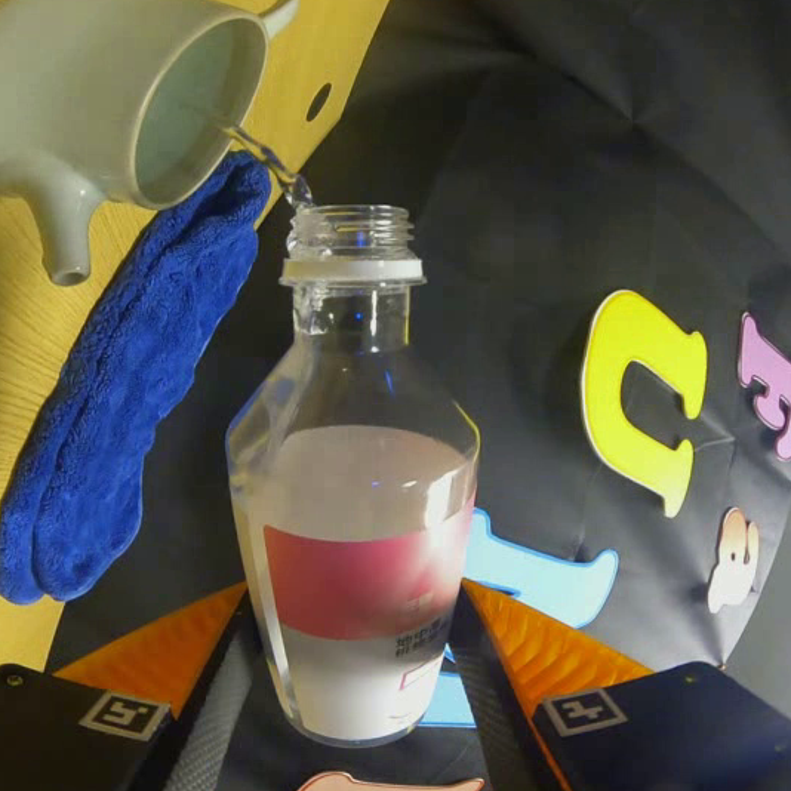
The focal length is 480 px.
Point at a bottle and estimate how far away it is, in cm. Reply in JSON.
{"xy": [351, 440], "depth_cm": 8.9}
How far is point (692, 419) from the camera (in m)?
0.703
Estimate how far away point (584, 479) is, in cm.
60.9
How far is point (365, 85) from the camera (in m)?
0.513
